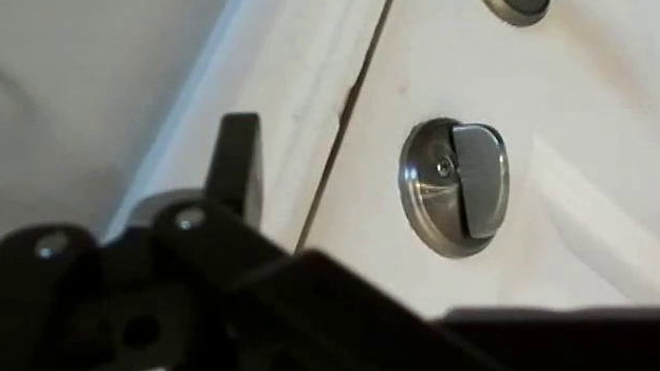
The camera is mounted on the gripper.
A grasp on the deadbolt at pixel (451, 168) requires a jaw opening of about 4.9 centimetres.
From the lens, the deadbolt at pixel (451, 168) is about 35.5 centimetres away.
